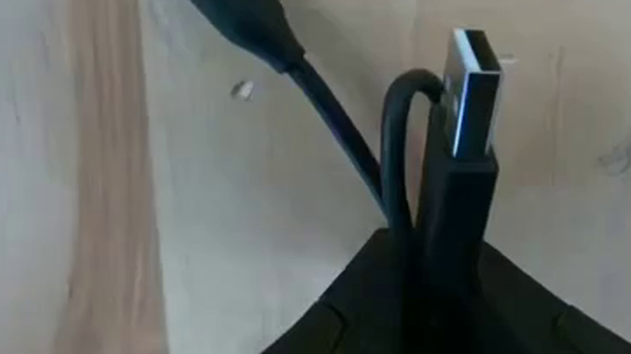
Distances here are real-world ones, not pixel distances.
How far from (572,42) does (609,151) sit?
0.070ft

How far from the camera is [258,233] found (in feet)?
0.321

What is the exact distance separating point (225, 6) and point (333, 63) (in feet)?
0.061

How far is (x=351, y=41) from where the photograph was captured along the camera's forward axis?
8.5 centimetres

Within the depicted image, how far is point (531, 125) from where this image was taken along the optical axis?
9.2 cm

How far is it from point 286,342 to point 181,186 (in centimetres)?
3.7

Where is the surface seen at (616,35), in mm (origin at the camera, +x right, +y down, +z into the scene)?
(48, -23, 86)

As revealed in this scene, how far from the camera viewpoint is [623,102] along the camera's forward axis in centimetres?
9.1

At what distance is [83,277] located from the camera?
0.327 feet

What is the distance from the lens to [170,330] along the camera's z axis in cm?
10.5

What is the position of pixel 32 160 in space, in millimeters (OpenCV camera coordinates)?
(-43, -3, 91)

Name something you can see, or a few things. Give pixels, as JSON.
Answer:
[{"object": "black USB cable", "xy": [447, 183]}]

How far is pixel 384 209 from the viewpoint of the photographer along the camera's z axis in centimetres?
9.1

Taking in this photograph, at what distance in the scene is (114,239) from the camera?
0.318 feet
